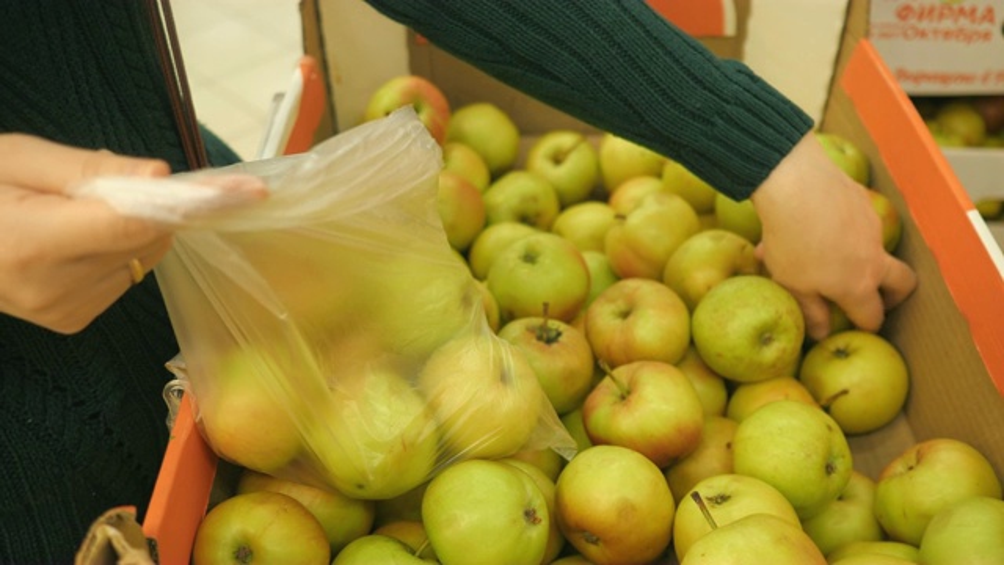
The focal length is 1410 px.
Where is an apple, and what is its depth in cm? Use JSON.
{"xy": [319, 504], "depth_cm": 77.3}
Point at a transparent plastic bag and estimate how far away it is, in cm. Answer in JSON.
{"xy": [336, 320], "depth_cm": 73.5}
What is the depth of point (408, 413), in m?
0.749
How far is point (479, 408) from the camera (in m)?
0.770
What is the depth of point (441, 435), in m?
0.767
